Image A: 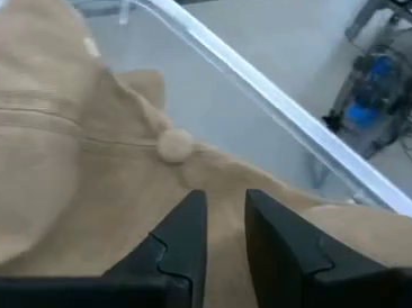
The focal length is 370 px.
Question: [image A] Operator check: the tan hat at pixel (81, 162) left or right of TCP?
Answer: left

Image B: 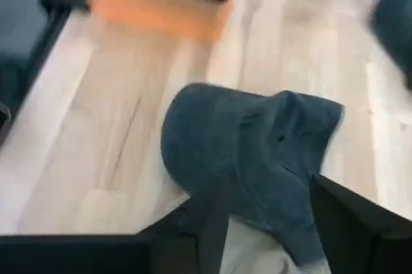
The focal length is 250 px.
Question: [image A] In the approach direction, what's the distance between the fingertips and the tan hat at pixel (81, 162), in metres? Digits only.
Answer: 0.035

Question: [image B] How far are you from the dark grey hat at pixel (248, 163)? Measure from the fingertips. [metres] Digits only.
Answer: 0.137

